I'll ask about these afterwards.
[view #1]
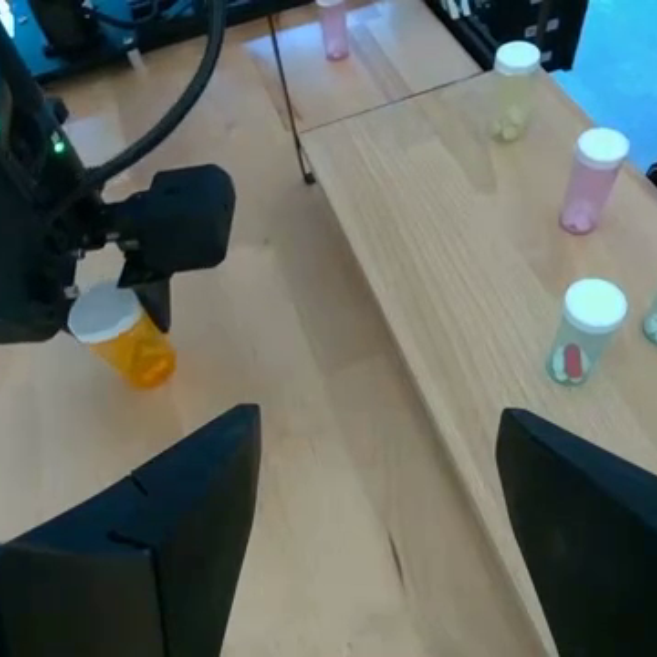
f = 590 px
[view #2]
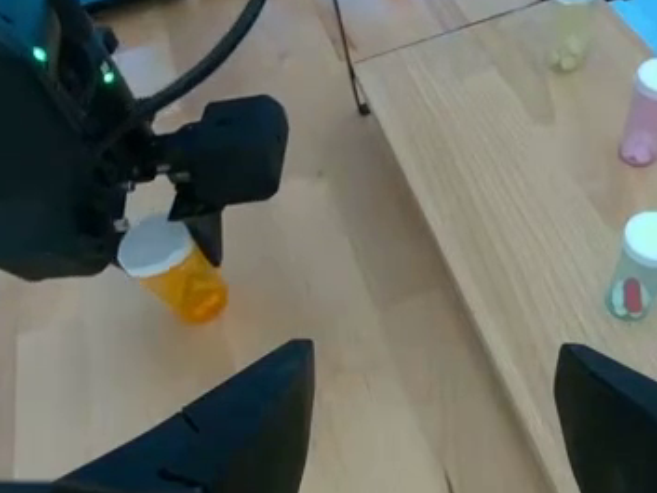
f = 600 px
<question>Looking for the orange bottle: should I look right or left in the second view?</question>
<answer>left</answer>
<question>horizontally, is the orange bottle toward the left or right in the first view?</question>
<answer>left</answer>
